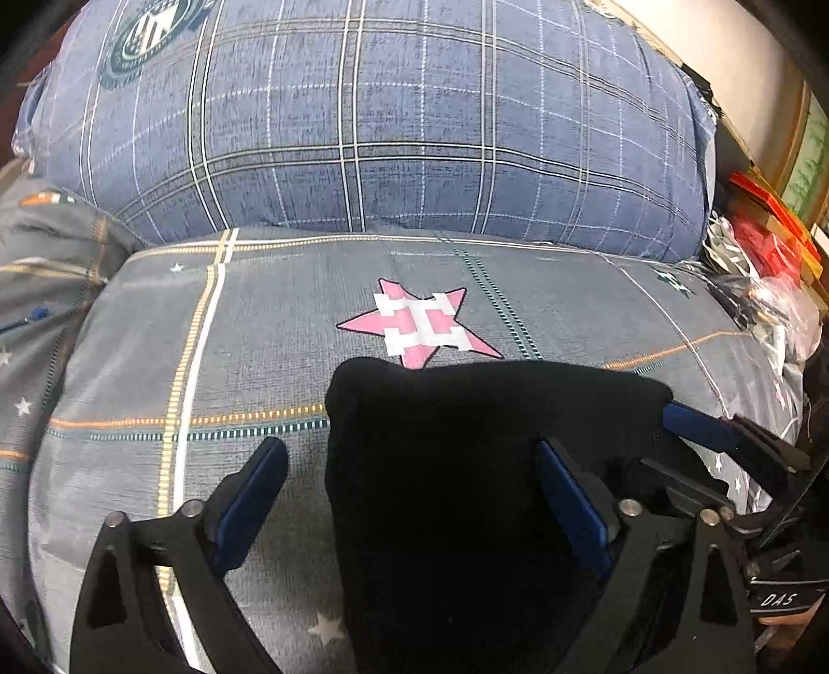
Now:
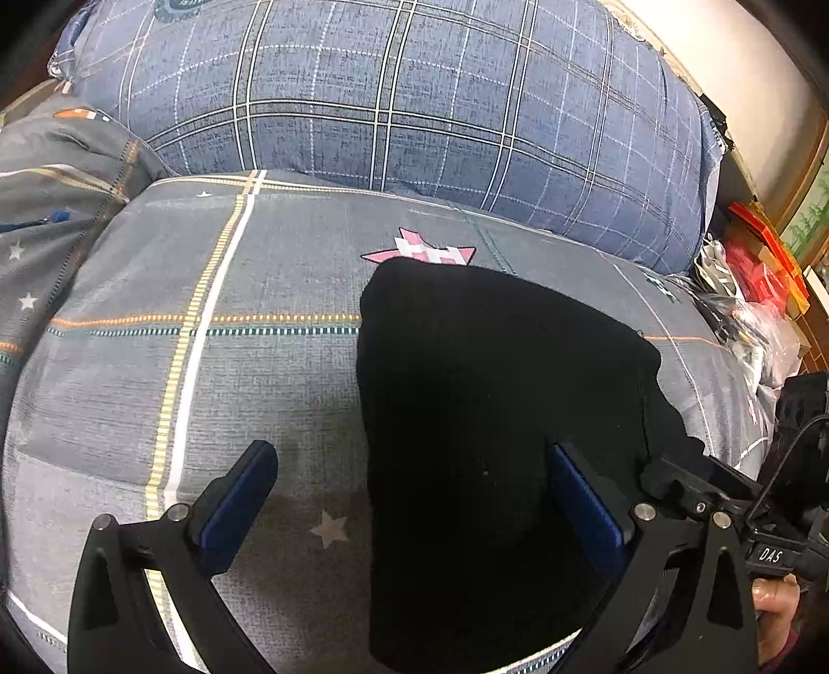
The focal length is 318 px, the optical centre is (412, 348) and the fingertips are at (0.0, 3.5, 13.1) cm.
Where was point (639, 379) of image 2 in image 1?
[648, 423]
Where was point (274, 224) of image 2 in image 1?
[245, 298]
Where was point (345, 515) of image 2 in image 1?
[340, 616]
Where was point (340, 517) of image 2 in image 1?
[335, 618]
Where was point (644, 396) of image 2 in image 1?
[655, 437]
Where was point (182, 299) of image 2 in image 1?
[161, 399]
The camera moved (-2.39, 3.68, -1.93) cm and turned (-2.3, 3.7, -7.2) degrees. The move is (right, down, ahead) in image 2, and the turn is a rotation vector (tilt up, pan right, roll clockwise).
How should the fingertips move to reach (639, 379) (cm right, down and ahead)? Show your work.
Match in image 1: (648, 423)
Lens distortion: too large to triangulate
Depth ≈ 15.4 cm
Right of the camera ≈ 13.5 cm
Down from the camera ≈ 1.9 cm
From the fingertips = (right, down, depth) − fingertips = (13.5, 1.9, 15.4) − (0.0, 3.5, 13.1) = (13.5, -1.6, 2.3) cm
Would the fingertips close on that exact spot? no
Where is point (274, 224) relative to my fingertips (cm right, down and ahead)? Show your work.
Match in image 1: (245, 298)
Lens distortion: large, but it mostly cancels out here
With the camera's turn undone = (245, 298) rotated by (2.3, -3.7, 7.2) degrees = (225, 260)
Parallax in x = 225 − 274 = -49 px
Pixels from centre = 225 − 412 = -187 px
Depth = (focal length × move right − pixels from centre × move ahead) ÷ parallax = (318 × (-2.39) − (-187) × (-1.93)) ÷ (-49) = (-760.02 − 360.91) ÷ (-49) = -1120.93 ÷ (-49) = 22.9 cm
Right of the camera ≈ -11.3 cm
Down from the camera ≈ -10.1 cm
From the fingertips = (right, down, depth) − fingertips = (-11.3, -10.1, 22.9) − (0.0, 3.5, 13.1) = (-11.3, -13.6, 9.8) cm
Would the fingertips close on that exact spot? no
